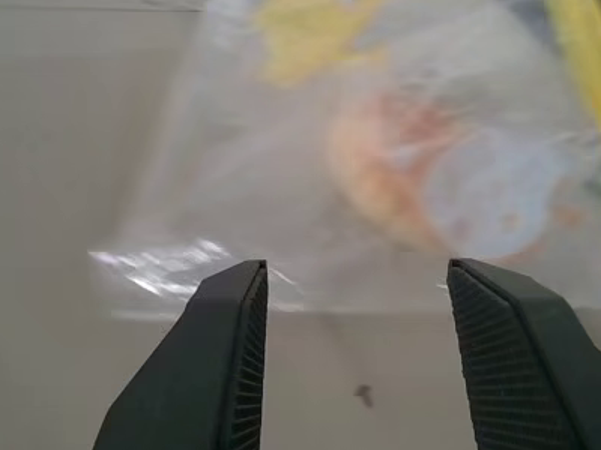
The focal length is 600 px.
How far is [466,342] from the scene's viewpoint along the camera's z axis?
0.318 ft

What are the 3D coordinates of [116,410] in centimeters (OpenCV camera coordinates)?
(-2.0, 2.0, 6.5)

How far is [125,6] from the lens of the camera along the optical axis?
0.847ft

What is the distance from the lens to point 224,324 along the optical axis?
0.247ft

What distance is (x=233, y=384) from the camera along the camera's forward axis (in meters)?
0.067

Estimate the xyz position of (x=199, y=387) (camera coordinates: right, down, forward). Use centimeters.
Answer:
(-1.1, 1.8, 6.6)

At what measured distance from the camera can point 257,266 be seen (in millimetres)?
96

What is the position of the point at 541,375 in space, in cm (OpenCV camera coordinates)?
(2.7, 1.7, 6.6)

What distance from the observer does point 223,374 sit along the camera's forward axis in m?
0.067

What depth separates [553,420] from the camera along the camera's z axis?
0.208ft

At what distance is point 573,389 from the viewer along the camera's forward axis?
6.4cm

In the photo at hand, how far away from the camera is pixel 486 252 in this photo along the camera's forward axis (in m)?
0.241
